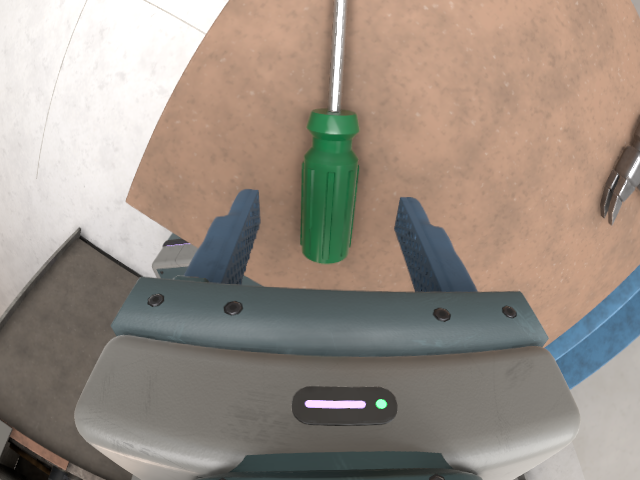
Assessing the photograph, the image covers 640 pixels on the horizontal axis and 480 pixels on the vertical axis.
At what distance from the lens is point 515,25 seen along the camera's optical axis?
0.15 metres

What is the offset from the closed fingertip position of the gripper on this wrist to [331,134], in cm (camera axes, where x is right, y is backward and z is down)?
(0.2, -1.0, -4.4)

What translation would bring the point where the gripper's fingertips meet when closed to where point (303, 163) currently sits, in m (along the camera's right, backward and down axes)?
(-0.015, -0.034, -0.033)

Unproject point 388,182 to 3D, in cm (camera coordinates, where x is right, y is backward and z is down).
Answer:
(4.9, -22.0, -4.1)

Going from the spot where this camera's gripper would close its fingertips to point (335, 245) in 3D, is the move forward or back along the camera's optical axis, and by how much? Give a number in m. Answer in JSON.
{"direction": "forward", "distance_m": 0.050}

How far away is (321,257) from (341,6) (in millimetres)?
162

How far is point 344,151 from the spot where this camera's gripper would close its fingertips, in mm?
44

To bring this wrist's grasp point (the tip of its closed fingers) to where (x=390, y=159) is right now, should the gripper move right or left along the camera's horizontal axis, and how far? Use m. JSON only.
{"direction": "right", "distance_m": 0.044}

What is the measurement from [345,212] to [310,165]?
38 millimetres

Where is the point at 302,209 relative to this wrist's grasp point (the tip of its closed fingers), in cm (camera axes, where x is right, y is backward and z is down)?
(-1.7, -5.1, -0.5)

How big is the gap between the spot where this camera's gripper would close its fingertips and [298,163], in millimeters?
66

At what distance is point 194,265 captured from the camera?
0.337 feet

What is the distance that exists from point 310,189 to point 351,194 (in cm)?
2.6

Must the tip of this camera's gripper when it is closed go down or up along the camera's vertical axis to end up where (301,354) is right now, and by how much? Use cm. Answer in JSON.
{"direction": "down", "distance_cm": 4.0}

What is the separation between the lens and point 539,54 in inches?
6.21

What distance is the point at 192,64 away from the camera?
173 mm

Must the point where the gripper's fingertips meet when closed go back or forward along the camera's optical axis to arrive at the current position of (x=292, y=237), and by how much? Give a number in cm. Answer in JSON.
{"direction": "forward", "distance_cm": 8.5}

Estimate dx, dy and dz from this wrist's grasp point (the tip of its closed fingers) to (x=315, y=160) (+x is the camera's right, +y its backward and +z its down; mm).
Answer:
(-7, -21, -32)

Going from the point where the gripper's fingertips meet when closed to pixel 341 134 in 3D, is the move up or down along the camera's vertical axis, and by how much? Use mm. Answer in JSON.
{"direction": "up", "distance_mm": 44}

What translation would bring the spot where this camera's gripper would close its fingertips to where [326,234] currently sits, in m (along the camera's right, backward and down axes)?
(0.000, -0.043, 0.012)
